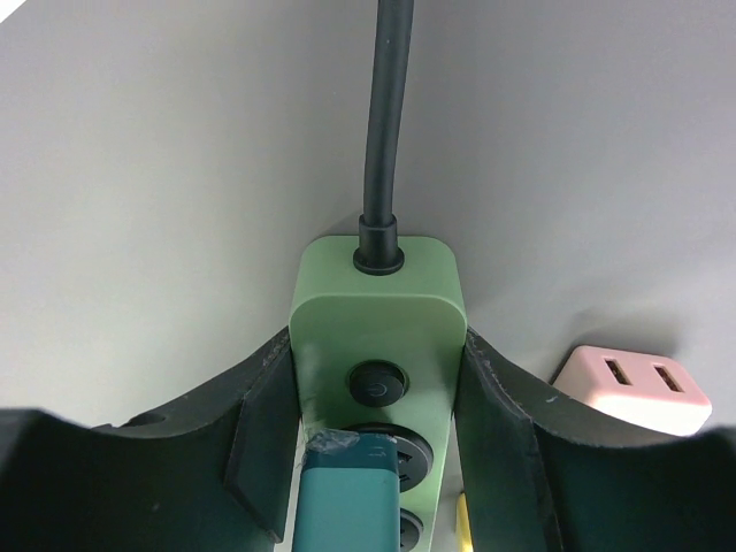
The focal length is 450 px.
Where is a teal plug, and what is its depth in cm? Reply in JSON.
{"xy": [344, 506], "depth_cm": 10.7}
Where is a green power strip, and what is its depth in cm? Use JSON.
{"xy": [374, 305], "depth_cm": 11.0}
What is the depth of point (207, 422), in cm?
6.9
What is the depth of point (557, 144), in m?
0.116
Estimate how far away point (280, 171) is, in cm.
12.0
